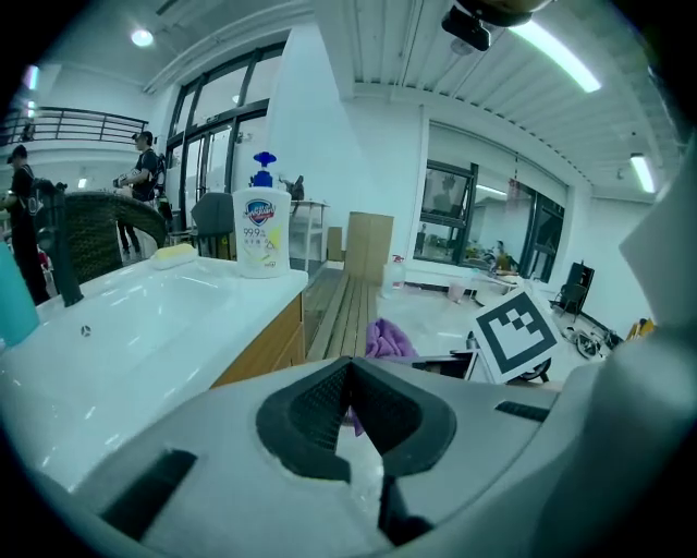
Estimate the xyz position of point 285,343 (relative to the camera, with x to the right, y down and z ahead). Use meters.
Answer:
(-0.103, 0.118, 0.256)

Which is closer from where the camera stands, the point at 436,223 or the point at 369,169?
the point at 369,169

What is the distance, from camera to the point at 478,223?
228.7 centimetres

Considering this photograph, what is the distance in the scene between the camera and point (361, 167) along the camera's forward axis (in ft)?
6.52

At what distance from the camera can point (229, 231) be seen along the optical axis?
1526 millimetres

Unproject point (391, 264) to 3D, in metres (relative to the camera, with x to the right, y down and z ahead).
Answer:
(0.527, -0.116, 1.900)

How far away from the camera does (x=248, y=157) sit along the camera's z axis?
234.6cm

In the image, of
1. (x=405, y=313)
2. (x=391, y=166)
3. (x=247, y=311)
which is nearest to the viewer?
(x=247, y=311)

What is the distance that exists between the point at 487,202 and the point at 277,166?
344.4 centimetres

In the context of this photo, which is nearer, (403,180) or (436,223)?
(403,180)

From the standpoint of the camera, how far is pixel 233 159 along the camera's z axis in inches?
94.01

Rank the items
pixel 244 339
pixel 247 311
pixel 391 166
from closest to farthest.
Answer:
pixel 244 339 → pixel 247 311 → pixel 391 166

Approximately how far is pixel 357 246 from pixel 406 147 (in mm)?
1555

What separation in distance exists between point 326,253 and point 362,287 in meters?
0.72

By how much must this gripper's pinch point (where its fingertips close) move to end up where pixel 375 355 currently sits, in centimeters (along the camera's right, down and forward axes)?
(3.0, 5.6, 9.5)

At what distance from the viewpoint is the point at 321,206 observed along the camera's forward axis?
192.9 centimetres

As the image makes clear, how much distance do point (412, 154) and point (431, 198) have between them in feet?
2.44

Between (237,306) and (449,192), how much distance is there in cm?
297.1

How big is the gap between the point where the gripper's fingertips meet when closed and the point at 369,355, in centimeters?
11.4

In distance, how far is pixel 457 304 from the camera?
1990 mm

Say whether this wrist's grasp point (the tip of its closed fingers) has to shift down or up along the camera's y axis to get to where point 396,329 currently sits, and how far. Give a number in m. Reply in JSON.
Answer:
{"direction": "down", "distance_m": 0.028}

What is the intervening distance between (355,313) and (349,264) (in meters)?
1.05

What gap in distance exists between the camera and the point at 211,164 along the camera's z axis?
241.6cm

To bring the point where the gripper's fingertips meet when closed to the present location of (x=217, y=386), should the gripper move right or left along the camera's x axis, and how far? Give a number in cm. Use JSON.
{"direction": "left", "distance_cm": 12.0}

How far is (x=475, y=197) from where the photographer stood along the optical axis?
6.844 feet

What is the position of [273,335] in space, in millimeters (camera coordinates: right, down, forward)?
(-103, 86, 213)

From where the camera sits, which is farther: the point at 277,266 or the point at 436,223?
the point at 436,223
